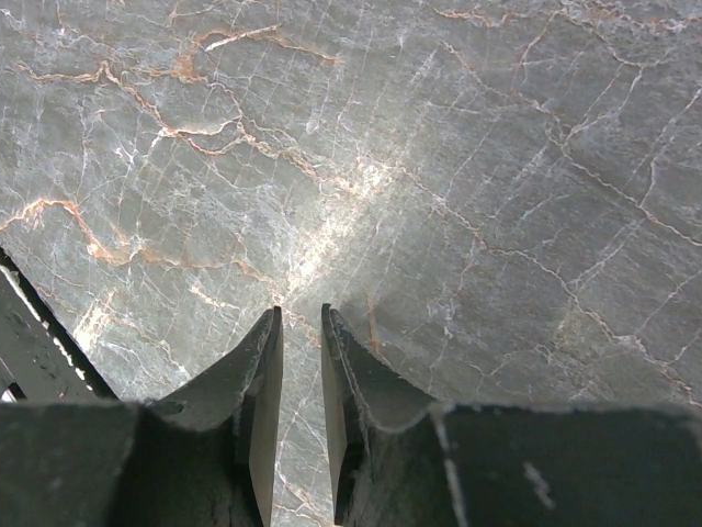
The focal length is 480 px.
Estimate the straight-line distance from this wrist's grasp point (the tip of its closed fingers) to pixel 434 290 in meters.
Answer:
0.05

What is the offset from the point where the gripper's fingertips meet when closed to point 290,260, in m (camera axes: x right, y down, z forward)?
(-0.007, -0.018, 0.030)

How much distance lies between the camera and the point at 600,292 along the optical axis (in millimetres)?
146

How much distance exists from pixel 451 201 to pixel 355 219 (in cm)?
3.3

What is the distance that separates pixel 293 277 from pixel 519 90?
0.10m

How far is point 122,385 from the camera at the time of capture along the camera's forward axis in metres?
0.21

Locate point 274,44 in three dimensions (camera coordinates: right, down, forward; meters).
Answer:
(-0.029, -0.083, 0.178)

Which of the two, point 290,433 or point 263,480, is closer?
point 263,480

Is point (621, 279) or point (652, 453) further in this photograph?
point (621, 279)

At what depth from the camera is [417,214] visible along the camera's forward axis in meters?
0.16

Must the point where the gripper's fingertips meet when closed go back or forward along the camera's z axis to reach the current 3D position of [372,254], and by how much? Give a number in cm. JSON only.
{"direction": "forward", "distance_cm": 1.9}

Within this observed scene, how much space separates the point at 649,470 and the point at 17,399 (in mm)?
284

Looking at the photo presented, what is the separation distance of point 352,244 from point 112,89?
0.13 m

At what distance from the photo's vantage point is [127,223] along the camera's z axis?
0.20 metres

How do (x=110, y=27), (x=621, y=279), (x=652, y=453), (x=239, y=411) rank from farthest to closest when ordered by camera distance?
(x=110, y=27) > (x=621, y=279) > (x=239, y=411) > (x=652, y=453)

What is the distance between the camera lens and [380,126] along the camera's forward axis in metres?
0.17

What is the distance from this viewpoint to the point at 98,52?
0.677ft

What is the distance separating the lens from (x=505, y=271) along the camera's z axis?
0.15 metres

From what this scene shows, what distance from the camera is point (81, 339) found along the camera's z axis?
215 millimetres

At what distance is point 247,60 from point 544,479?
18.4cm

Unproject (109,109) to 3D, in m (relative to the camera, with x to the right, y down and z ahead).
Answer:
(-0.110, -0.070, 0.205)

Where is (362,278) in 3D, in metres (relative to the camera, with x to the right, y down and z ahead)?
(0.004, 0.005, 0.169)

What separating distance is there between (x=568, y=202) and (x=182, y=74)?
154mm

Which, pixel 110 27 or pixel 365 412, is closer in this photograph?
pixel 365 412

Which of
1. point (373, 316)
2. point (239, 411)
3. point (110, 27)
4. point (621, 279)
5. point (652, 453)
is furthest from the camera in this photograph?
point (110, 27)

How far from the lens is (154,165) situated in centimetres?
19.8

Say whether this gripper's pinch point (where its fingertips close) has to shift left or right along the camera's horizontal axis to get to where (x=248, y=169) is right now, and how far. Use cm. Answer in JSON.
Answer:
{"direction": "left", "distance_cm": 2.4}
